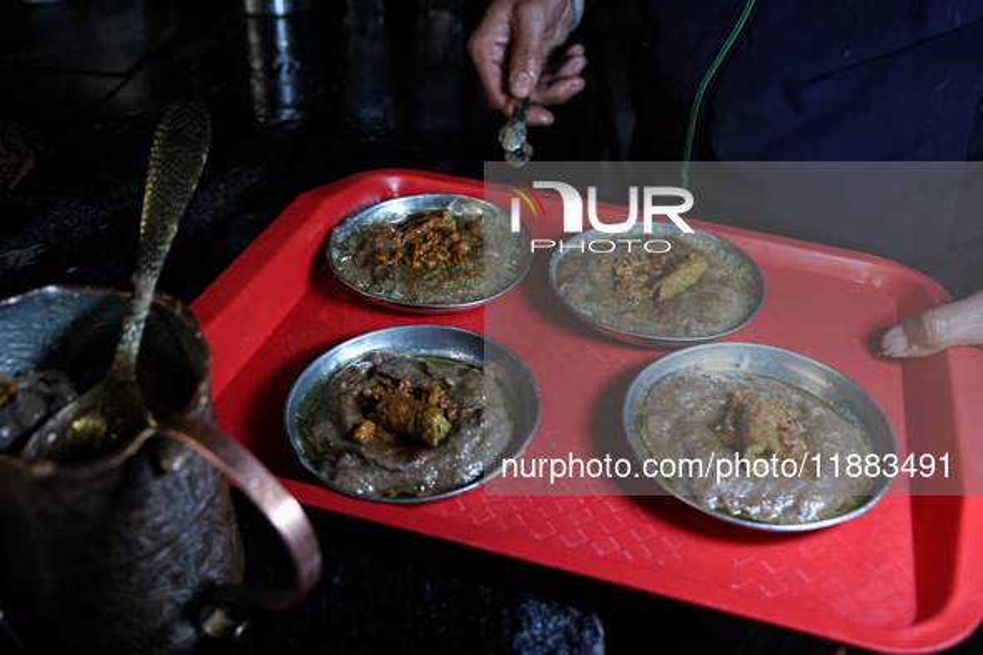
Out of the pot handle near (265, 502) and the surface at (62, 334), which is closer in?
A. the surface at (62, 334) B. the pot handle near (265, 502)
B. the pot handle near (265, 502)
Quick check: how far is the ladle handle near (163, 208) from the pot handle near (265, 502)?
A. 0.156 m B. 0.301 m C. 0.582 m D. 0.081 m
A. 0.156 m
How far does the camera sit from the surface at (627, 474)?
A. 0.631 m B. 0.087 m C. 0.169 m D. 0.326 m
A. 0.631 m
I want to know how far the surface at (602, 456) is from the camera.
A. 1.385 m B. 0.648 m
B. 0.648 m
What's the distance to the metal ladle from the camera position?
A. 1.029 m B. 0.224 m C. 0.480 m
C. 0.480 m
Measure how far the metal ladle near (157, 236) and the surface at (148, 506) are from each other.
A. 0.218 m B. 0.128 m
B. 0.128 m
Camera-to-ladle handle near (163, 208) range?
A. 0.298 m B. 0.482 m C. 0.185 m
B. 0.482 m
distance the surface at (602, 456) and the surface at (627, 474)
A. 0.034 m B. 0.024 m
B. 0.024 m
